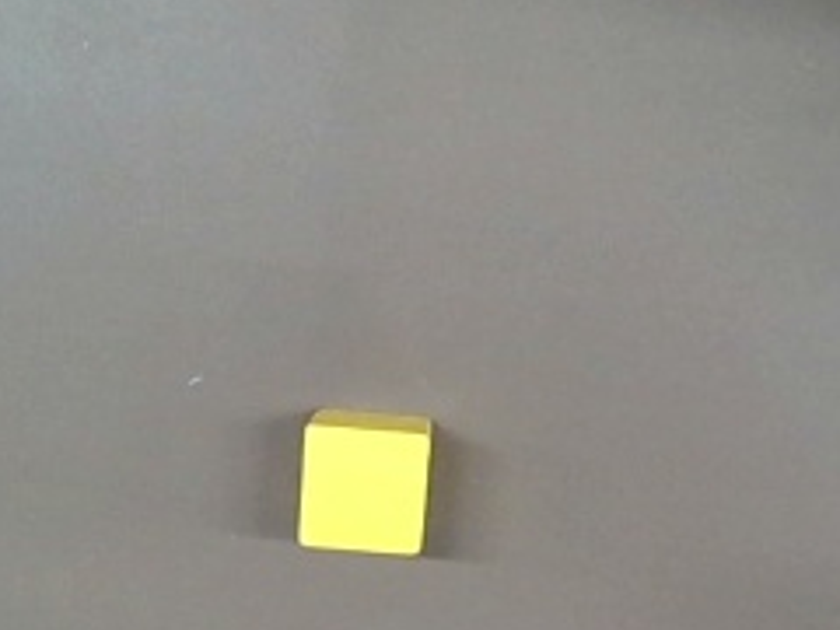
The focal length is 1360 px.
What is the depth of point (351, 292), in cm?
57.3
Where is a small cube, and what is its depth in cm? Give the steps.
Pixel: (365, 484)
Edge pixels: (362, 555), (370, 416)
Apparent size = √((370 - 362)² + (555 - 416)²) = 139 px
Actual size ≈ 5.7 cm
Depth = focal length × actual size / apparent size = 1360 × 5.7 / 139 = 55.8 cm
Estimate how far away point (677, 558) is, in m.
0.593
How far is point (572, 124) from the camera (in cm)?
55.6
